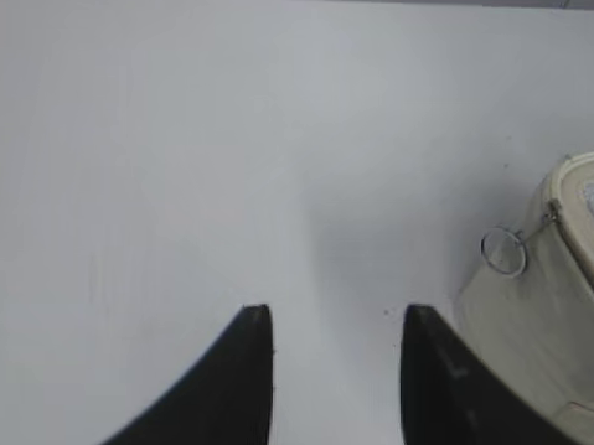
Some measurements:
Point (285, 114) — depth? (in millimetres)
528 millimetres.
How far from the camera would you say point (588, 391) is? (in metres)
0.306 metres.
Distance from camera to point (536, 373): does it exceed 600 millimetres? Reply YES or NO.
NO.
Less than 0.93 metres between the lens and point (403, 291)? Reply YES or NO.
YES.
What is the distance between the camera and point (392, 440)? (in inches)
14.6 inches.
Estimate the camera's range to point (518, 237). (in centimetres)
33.5 centimetres.
